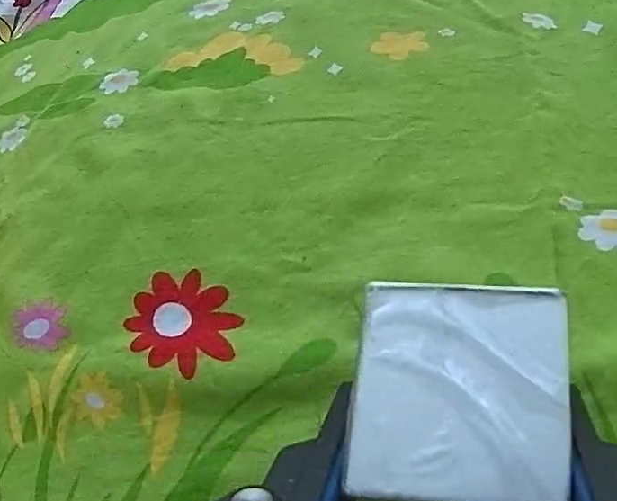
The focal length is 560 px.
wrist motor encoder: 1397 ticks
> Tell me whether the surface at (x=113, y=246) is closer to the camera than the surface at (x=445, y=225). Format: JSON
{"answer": false}
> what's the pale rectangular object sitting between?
It is between the dark gripper parts at the bottom of the view.
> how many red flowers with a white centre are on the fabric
There is one red flower with a white centre.
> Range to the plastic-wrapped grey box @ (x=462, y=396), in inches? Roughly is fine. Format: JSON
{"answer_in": 4}
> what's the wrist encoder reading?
1397 ticks
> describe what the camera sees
A green cloth printed with flowers and leaves, with a shiny whitish rectangular object between dark gripper parts at the lower right.
